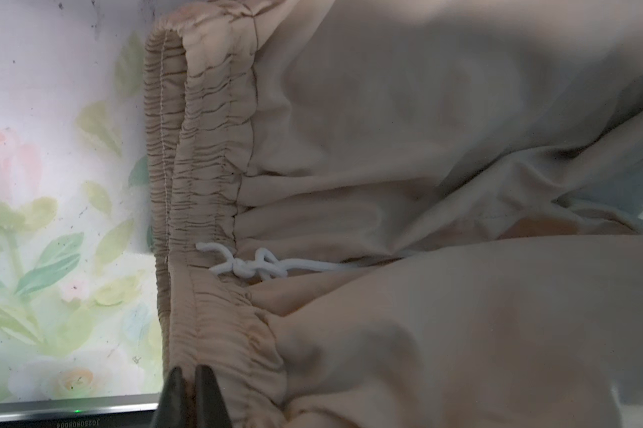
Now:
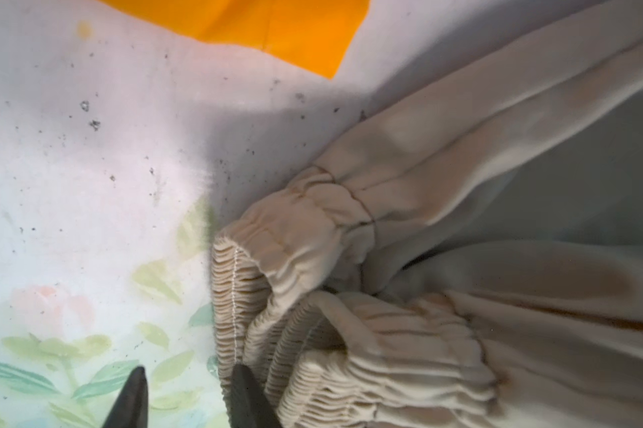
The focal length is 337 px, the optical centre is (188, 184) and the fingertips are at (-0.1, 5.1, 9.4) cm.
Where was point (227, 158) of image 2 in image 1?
out of view
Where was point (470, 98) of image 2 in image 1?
out of view
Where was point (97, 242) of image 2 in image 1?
[46, 77]
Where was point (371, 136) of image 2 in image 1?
out of view
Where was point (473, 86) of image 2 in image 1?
out of view
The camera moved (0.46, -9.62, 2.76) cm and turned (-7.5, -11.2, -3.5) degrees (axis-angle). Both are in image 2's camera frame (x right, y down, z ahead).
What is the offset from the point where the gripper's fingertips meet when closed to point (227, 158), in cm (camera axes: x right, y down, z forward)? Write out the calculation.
Same point in image 1: out of view, so can't triangulate
Depth by eye: about 12.0 cm
Right of the camera = (x - centre x) * depth / focal length = (227 - 188) * 12.0 / 337 = 1.4 cm
Down from the camera = (y - centre y) * depth / focal length = (158 - 184) * 12.0 / 337 = -0.9 cm
Offset = (right, down, depth) - fingertips = (1.4, -0.9, 12.0) - (-0.1, 5.1, 9.4) = (1.5, -6.0, 2.6) cm
Is that point where the fingertips would close? no
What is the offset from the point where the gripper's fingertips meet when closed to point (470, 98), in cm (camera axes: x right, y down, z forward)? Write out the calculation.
Same point in image 1: out of view, so can't triangulate
Depth by eye: about 9.6 cm
Right of the camera = (x - centre x) * depth / focal length = (470 - 188) * 9.6 / 337 = 8.0 cm
Down from the camera = (y - centre y) * depth / focal length = (98 - 184) * 9.6 / 337 = -2.4 cm
Offset = (right, down, depth) - fingertips = (8.0, -2.4, 9.6) - (-0.1, 5.1, 9.4) = (8.1, -7.5, 0.2) cm
Is that point where the fingertips would close? no
